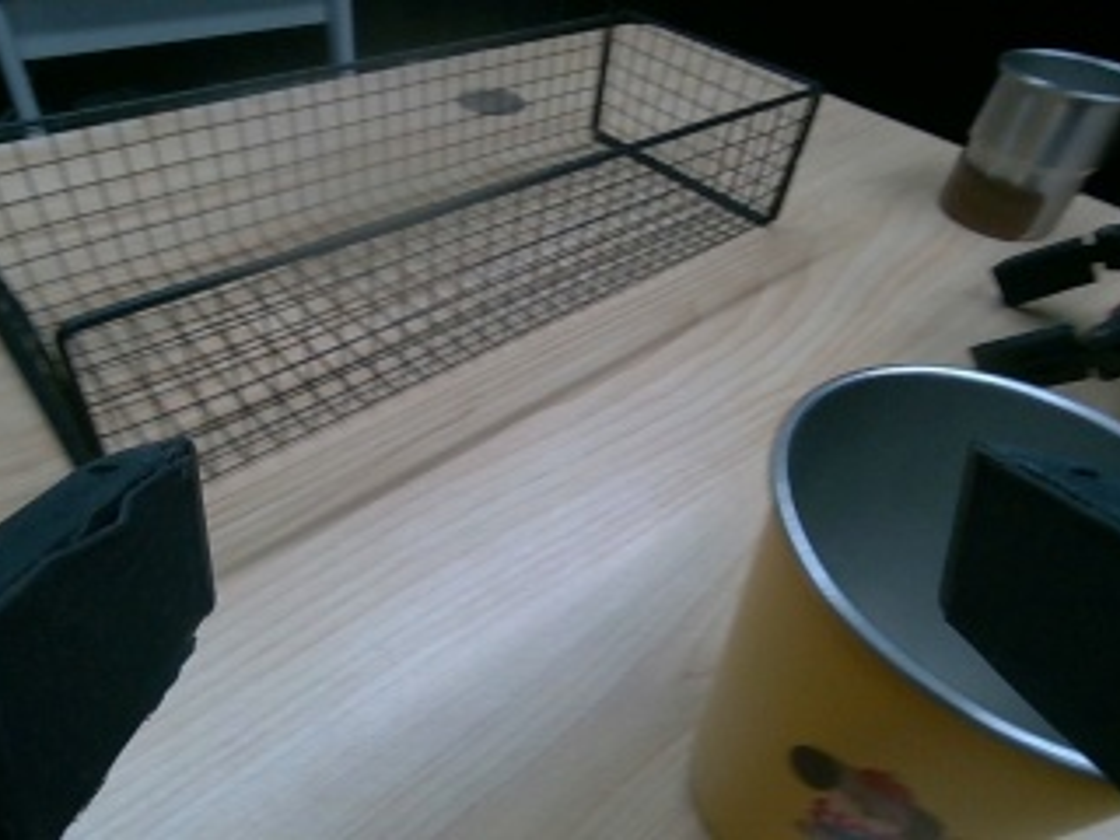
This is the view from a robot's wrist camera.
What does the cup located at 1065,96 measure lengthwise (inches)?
around 4.1 in

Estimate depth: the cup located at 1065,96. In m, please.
around 0.385 m

